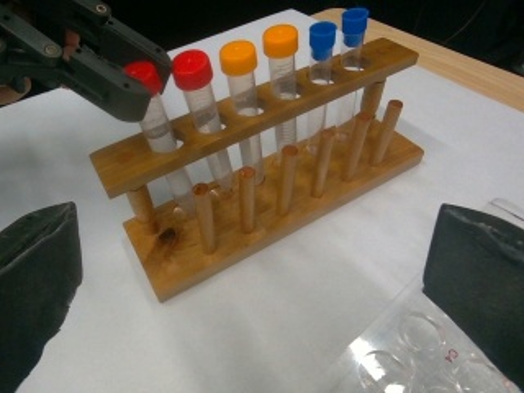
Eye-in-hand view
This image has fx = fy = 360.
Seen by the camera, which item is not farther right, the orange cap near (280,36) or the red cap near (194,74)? The red cap.
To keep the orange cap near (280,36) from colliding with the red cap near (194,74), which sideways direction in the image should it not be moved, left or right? Left.
